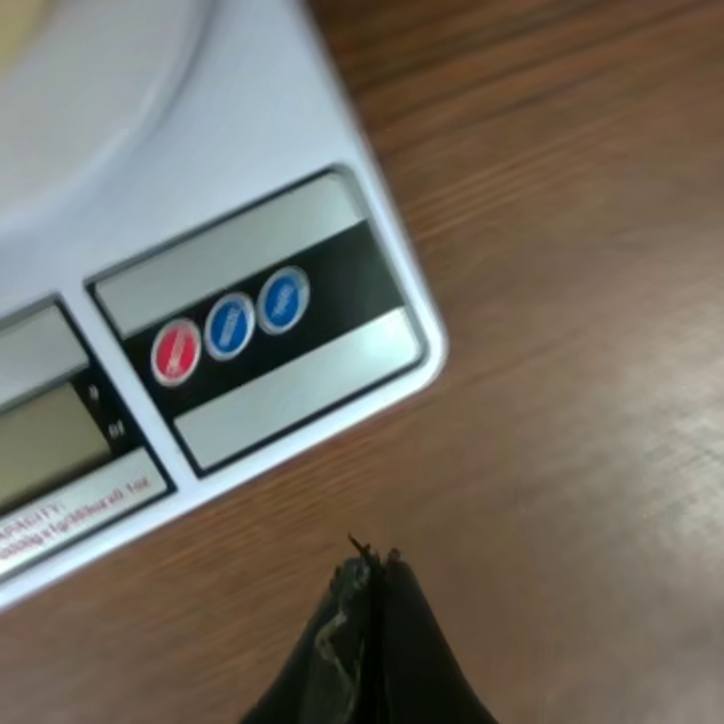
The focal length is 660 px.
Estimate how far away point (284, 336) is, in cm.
16.3
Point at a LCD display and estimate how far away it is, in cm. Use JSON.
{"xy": [45, 439], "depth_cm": 15.5}
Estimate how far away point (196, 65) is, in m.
0.147
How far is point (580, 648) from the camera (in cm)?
21.0
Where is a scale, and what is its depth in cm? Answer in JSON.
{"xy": [57, 344], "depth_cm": 15.1}
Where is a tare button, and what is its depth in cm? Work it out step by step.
Location: (232, 318)
Edge pixels: (230, 294), (230, 358)
Size in pixels = 358 - 294 = 64 px
Real size ≈ 1.6 cm
Distance = focal length * real size / size in pixels = 660 * 1.6 / 64 = 16.5 cm
